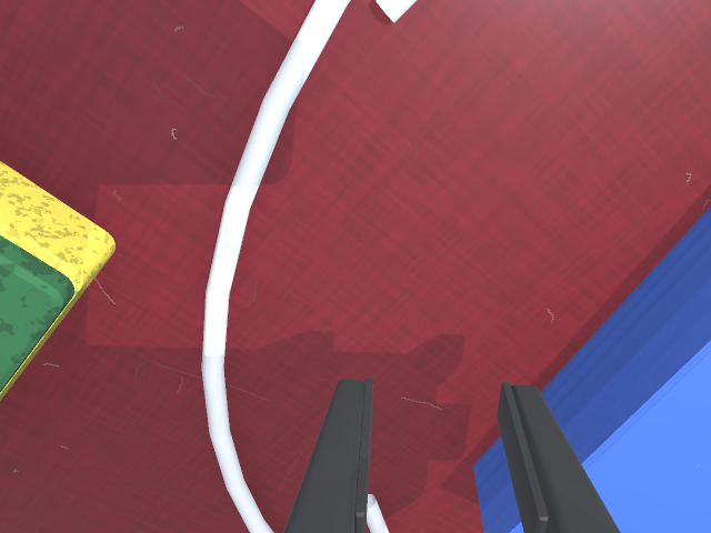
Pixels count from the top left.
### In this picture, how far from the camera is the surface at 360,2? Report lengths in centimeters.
9.5

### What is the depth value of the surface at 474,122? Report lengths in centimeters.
10.4

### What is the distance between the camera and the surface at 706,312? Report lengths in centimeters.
9.8

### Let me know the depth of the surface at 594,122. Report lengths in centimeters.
10.2

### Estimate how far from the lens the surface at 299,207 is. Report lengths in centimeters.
11.4

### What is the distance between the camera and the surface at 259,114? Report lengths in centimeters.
10.2

